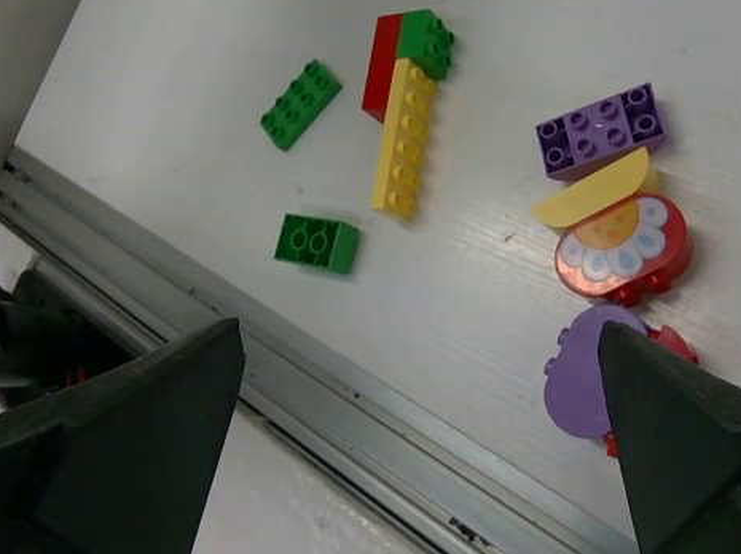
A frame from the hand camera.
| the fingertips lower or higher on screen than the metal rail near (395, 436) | Higher |
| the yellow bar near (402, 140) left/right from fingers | Left by 0.8 in |
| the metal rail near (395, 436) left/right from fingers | Left by 0.9 in |
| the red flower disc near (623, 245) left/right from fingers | Right by 3.5 in |
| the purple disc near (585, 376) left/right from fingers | Right by 2.8 in |
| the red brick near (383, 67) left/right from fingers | Left by 1.3 in |
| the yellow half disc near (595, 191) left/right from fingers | Right by 3.1 in |
